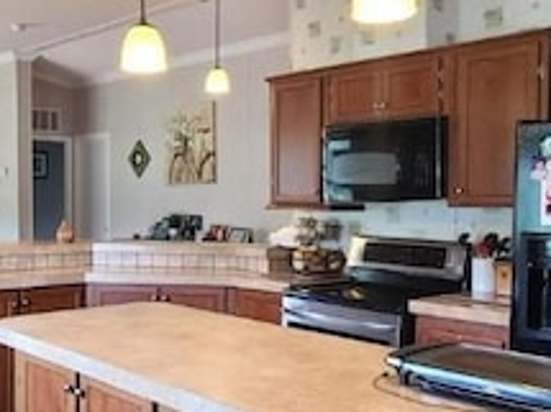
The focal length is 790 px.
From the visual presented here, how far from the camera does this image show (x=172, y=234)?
7154 mm

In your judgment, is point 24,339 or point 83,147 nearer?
point 24,339

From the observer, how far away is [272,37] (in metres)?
6.53

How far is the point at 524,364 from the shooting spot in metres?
1.80

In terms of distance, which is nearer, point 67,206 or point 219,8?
point 219,8

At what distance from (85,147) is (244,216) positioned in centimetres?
285

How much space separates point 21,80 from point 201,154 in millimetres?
1852

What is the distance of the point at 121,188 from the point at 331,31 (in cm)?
448

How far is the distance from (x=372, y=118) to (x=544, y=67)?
90 centimetres

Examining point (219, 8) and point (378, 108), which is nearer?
point (378, 108)

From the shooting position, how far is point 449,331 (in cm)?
322

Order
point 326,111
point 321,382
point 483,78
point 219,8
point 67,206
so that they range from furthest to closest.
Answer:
point 67,206, point 219,8, point 326,111, point 483,78, point 321,382

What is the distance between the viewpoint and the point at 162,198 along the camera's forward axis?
771 cm

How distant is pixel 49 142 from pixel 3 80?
1.44 m

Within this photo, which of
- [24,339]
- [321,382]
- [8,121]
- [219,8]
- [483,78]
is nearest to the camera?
[321,382]

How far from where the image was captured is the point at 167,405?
6.29 ft

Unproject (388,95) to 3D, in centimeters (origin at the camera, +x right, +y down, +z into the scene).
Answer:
(54, -53, 387)

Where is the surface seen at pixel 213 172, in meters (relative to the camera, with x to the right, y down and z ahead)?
(-0.56, -0.29, 7.11)

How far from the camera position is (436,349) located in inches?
75.2

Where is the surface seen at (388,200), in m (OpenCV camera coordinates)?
(0.54, -0.02, 3.81)

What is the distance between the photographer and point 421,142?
3683 mm

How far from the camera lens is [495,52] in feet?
11.3

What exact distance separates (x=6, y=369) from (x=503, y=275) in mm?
2628
